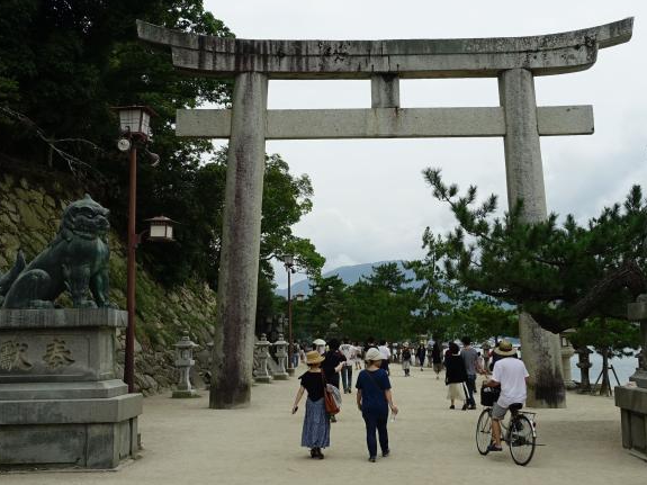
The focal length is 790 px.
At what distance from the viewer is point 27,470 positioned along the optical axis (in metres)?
8.71

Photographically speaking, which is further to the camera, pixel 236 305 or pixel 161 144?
pixel 161 144

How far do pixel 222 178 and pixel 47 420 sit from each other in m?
15.4

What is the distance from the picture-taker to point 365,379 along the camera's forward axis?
9.52 m

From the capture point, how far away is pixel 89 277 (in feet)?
30.4

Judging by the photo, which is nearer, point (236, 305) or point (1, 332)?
point (1, 332)

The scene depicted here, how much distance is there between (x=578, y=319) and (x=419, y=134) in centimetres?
580

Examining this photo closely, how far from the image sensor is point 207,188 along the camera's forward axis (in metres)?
23.4

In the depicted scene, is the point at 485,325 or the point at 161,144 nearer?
the point at 161,144

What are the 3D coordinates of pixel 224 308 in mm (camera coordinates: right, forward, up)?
(-1895, 15419, -1261)

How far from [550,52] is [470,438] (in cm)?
822

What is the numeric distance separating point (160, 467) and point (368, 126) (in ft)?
28.1

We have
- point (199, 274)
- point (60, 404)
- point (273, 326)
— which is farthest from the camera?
point (273, 326)

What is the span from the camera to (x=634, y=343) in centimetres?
2137

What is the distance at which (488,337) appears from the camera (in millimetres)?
32550

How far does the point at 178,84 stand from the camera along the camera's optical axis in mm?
22407

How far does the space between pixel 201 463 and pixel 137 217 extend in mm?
14384

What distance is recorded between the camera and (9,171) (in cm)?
1823

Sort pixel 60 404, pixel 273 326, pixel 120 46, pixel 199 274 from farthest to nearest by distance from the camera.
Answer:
pixel 273 326
pixel 199 274
pixel 120 46
pixel 60 404

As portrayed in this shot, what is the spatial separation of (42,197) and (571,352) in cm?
1485

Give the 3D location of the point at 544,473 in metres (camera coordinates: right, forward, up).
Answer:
(2.33, 8.40, -2.43)

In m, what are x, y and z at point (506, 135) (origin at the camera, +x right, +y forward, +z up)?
(3.71, 15.65, 2.16)

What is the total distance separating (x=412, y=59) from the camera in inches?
616
